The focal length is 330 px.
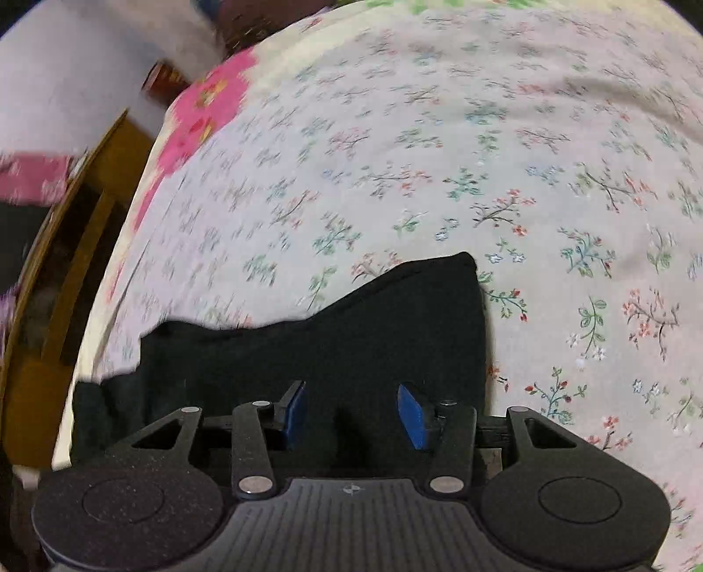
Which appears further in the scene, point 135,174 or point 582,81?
point 135,174

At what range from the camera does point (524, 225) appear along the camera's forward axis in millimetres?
223

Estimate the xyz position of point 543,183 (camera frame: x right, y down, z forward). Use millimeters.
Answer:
(160, -107, 228)

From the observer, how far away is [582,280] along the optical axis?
0.191 metres

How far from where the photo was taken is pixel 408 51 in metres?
0.370

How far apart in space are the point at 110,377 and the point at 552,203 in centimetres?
55.2

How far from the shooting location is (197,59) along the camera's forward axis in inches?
53.78

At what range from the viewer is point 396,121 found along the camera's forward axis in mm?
327

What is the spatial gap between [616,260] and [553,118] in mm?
173

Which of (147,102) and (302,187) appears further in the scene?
(147,102)

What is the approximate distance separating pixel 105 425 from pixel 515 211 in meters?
0.535

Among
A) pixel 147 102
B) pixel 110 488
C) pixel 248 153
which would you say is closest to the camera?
pixel 110 488

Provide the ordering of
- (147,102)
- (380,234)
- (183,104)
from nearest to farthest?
(380,234) → (183,104) → (147,102)

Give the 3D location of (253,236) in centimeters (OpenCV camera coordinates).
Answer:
(-11.2, -8.0, 34.2)

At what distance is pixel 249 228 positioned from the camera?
35.5 centimetres

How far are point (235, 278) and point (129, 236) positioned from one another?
0.425 m

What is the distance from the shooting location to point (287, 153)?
388 millimetres

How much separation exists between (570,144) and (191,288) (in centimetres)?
44.2

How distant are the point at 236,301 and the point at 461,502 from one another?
0.976 feet

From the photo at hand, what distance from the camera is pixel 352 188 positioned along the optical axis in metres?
0.309

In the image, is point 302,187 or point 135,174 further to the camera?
point 135,174

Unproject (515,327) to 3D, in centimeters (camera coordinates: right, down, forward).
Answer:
(10.8, 1.2, 20.1)

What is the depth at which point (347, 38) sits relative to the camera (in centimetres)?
43.2
